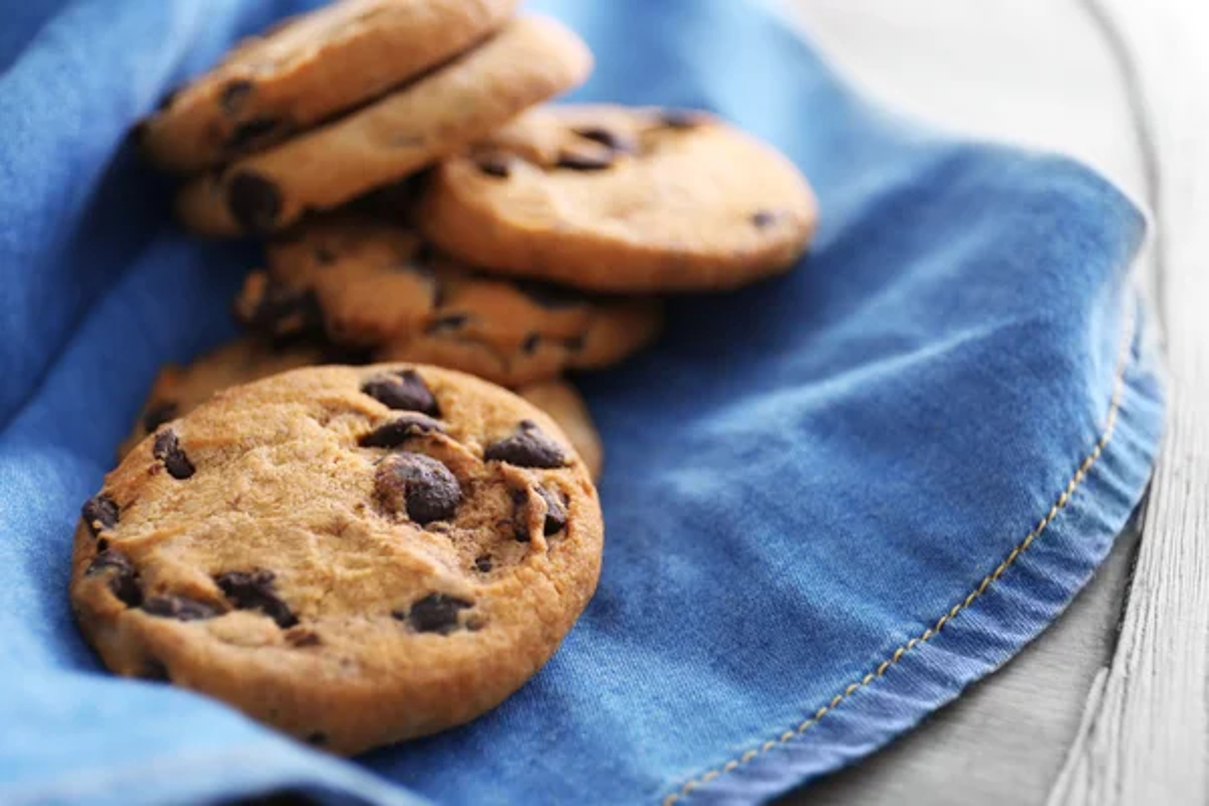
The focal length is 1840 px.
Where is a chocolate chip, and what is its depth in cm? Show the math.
Position in the image: (418, 488)
Edges: (377, 470), (460, 502)
Apparent size = √((460 − 377)² + (502 − 470)²) = 89 px
Actual size ≈ 1.1 cm
Depth = focal length × actual size / apparent size = 1840 × 1.1 / 89 = 22.7 cm
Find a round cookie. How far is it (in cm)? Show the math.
Position in the image: (341, 551)
Edges: (75, 575), (599, 530)
Apparent size = √((599 − 75)² + (575 − 530)²) = 526 px
Actual size ≈ 6.2 cm
Depth = focal length × actual size / apparent size = 1840 × 6.2 / 526 = 21.7 cm
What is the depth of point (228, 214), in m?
0.27
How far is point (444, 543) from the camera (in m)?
0.22
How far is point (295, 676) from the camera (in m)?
0.20
